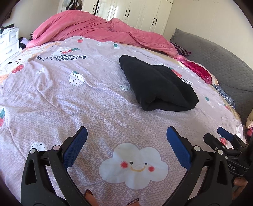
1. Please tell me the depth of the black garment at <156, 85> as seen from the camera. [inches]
Roughly 7.8 inches from the viewpoint.
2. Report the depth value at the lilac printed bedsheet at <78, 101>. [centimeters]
About 18.3 centimeters.
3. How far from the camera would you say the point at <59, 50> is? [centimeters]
Somewhere near 37.1 centimeters.
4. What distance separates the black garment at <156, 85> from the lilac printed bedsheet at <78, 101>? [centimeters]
My estimate is 16.4 centimeters.
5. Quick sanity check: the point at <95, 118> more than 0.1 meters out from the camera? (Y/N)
Y
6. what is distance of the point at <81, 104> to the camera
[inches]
The point at <81, 104> sits about 7.0 inches away.
